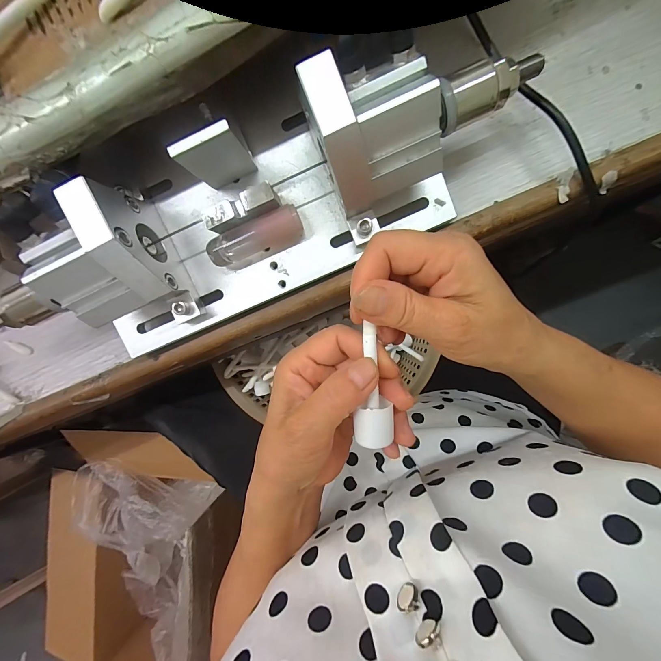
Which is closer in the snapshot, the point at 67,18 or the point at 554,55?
the point at 67,18

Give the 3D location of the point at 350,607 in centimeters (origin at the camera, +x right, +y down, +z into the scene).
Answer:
(0.9, 13.0, 14.9)

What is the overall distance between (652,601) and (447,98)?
9.66 inches

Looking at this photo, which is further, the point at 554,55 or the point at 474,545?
the point at 554,55

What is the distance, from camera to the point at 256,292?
9.78 inches

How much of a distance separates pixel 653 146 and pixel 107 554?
3.871ft

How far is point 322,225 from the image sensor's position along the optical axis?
9.44 inches

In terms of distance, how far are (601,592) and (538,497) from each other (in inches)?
1.44

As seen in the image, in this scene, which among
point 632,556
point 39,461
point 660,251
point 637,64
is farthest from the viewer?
point 39,461

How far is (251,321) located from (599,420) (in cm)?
24.0

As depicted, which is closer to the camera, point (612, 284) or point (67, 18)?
point (67, 18)

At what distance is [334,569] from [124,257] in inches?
8.21

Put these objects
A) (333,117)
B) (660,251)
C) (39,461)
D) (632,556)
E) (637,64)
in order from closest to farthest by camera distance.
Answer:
(632,556) → (333,117) → (637,64) → (660,251) → (39,461)

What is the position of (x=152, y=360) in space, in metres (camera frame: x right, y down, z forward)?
(-0.152, 0.026, 0.273)

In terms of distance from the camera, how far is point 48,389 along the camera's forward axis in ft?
0.986

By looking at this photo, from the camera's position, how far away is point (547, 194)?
23.1 centimetres

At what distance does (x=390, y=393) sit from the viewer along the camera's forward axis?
16.0 cm

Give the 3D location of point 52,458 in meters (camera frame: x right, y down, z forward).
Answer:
(-1.065, 0.490, 1.221)

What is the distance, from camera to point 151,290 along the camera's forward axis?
20.8cm

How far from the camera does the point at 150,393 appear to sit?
0.387m

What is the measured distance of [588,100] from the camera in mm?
236

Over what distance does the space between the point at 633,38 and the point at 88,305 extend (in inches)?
16.95

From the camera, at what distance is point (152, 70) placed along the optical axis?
0.531 feet
